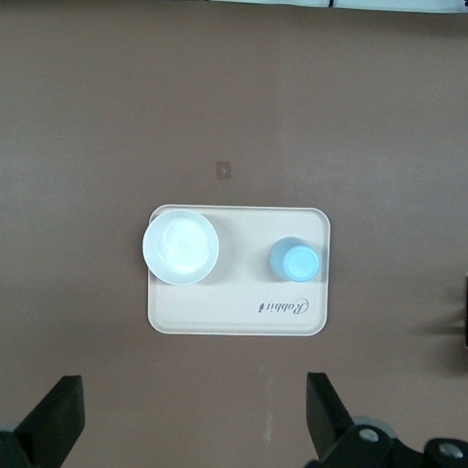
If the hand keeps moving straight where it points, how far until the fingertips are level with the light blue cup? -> 39.1 cm
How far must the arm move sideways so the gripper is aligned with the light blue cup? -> 11.7 cm to the right
